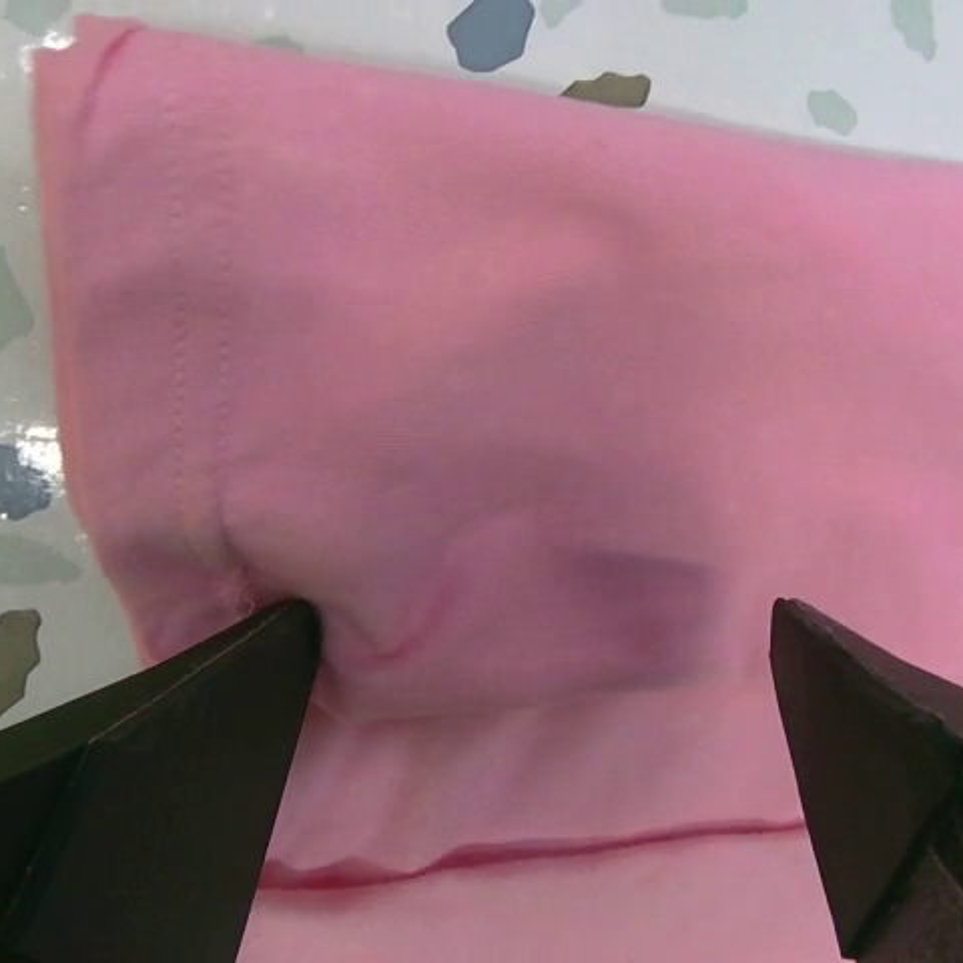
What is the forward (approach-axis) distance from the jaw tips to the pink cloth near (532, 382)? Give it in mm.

31

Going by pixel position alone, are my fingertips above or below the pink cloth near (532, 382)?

below

